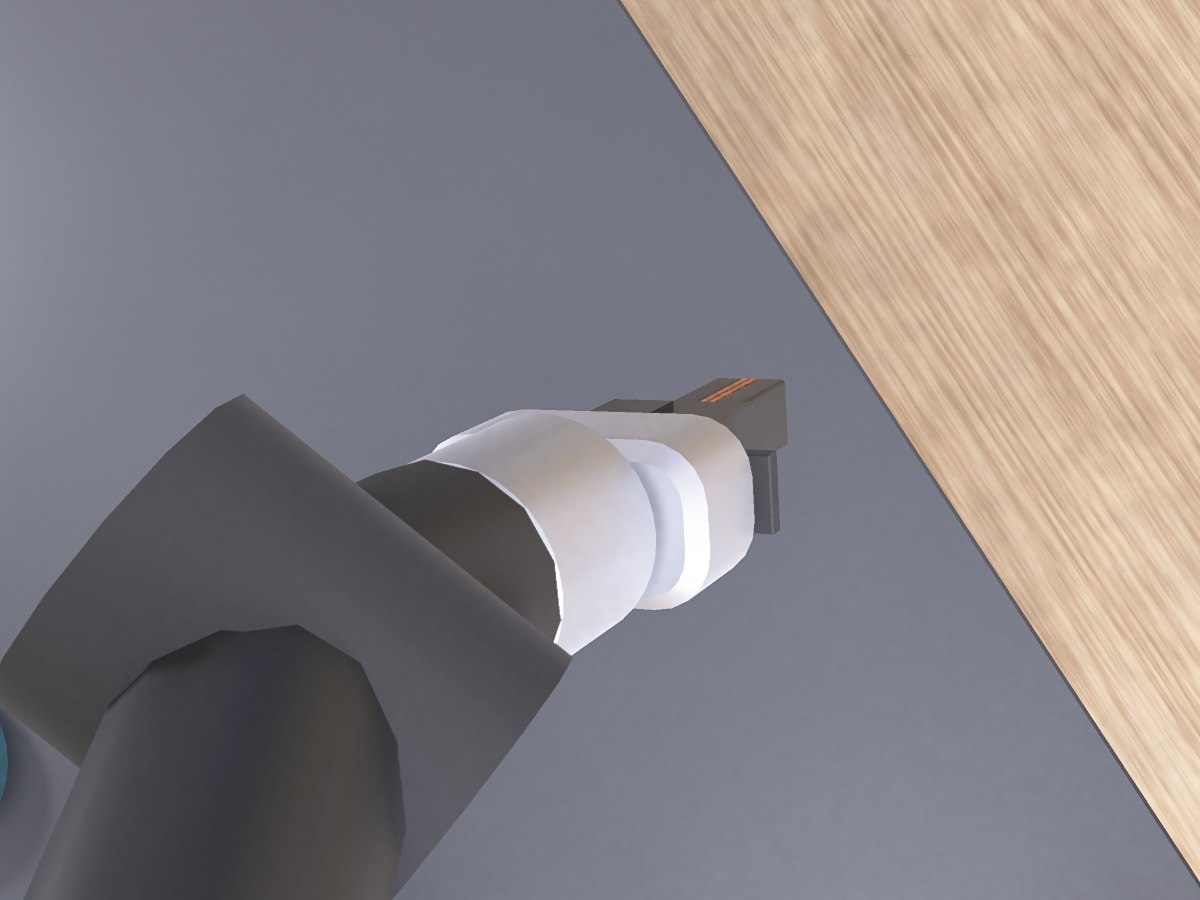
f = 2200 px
Can you see whether pixel (278, 797) or pixel (73, 348) is farther from the camera?
A. pixel (73, 348) B. pixel (278, 797)
=> A
Tell me how far into the scene pixel (606, 637) sits, measured from the camera.
A. 57 cm B. 324 cm C. 102 cm D. 182 cm
=> C
Determine whether pixel (387, 891) is positioned at a distance of less than 80 cm from the camera.
A. No B. Yes
=> B
hey which is further back, pixel (0, 729) or pixel (385, 474)
A. pixel (385, 474) B. pixel (0, 729)
=> B
Tell me the distance from the camera to pixel (1052, 665).
A. 102 cm B. 12 cm C. 50 cm D. 25 cm
=> A
How far do you reckon pixel (606, 637) is from pixel (0, 729)?
A. 28 cm B. 7 cm C. 14 cm D. 3 cm
=> A
